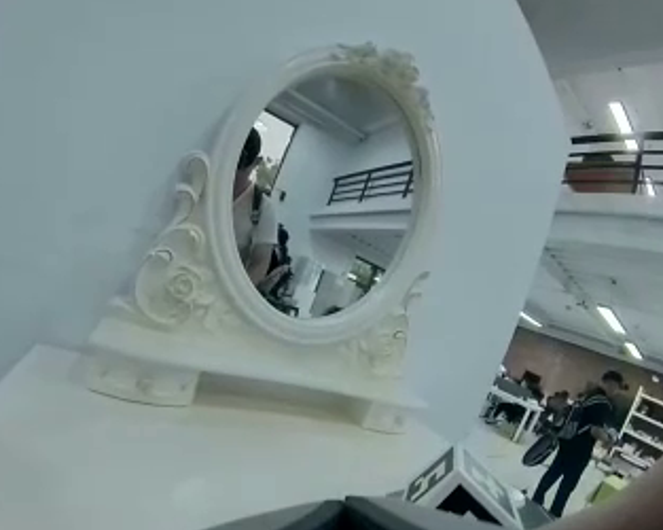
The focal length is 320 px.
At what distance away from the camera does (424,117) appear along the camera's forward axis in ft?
2.496

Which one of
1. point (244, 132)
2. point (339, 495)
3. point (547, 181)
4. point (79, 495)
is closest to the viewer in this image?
point (79, 495)

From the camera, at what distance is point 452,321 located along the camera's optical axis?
911 millimetres

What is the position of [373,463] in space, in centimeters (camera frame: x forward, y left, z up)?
(50.5, -7.8, -35.8)

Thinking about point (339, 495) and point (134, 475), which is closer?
point (134, 475)

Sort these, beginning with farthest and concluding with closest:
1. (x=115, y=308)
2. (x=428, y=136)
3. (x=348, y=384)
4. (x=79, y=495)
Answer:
(x=428, y=136) → (x=348, y=384) → (x=115, y=308) → (x=79, y=495)

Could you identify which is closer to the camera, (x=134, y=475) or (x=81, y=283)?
(x=134, y=475)

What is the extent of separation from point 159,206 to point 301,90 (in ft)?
1.206

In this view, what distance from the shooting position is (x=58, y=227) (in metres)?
0.492

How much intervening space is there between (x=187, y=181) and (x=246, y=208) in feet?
0.418

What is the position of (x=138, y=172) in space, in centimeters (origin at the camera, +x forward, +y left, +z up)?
(55.1, 35.0, 18.1)

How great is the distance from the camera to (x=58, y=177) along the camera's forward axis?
1.598 ft

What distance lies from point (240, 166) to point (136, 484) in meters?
0.557

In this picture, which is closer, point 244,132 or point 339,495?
point 339,495

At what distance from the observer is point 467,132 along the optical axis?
2.801 feet

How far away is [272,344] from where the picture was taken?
650 mm

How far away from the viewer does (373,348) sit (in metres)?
0.777

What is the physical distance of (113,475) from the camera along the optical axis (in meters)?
0.265

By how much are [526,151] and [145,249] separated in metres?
1.163

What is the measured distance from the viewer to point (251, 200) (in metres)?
0.645

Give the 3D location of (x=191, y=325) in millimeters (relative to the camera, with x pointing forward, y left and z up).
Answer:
(575, 267, -107)

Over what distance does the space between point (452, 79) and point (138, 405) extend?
1.024 meters

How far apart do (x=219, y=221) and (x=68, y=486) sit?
46.8cm
